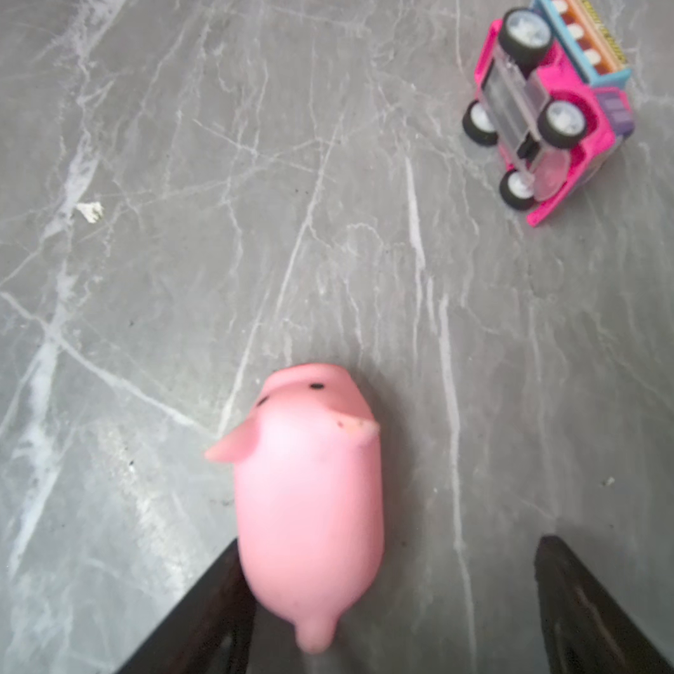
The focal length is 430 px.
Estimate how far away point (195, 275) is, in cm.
11.7
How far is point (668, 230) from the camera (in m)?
0.122
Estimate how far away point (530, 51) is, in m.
0.099
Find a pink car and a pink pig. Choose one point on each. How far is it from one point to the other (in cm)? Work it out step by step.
Pink car: at (549, 108), depth ≈ 9.7 cm
Pink pig: at (304, 457), depth ≈ 8.0 cm
Difference in the image plane ≈ 8.6 cm
Depth difference = 9.7 − 8.0 = 1.7 cm
Total distance = √(difference in the image plane² + depth difference²) = √(8.6² + 1.7²) = 8.8 cm
